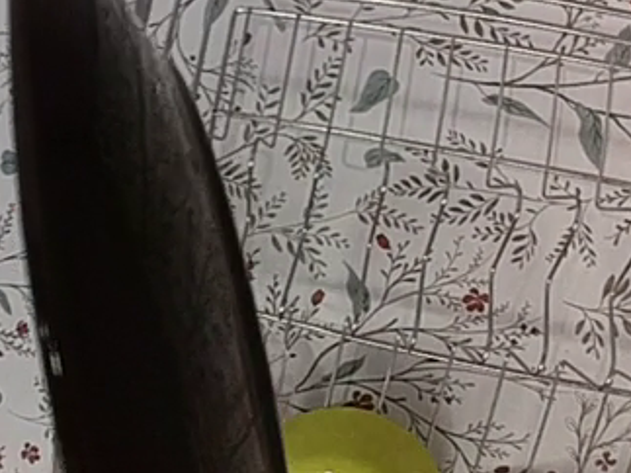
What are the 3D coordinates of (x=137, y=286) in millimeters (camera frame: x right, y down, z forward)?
(-17, 5, 63)

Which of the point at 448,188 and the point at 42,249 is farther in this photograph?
the point at 448,188

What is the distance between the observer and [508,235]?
1.206 ft

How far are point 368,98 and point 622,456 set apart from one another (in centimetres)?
26.1

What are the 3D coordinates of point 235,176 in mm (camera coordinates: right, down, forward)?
(-49, -36, 401)

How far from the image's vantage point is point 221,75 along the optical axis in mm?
403

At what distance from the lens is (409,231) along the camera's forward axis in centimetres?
38.0

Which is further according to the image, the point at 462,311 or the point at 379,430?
the point at 462,311

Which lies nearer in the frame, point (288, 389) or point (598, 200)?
point (598, 200)

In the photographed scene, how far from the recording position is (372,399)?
0.39 m

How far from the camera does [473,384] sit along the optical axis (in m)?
0.37

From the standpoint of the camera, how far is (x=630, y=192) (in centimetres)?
35.2

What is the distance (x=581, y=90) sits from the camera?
357mm

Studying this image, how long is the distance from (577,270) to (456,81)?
12.8 centimetres

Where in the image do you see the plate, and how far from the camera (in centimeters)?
[133,337], 6.1 centimeters

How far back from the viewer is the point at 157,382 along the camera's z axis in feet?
0.21

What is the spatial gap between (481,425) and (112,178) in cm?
34.9

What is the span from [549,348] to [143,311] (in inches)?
13.41
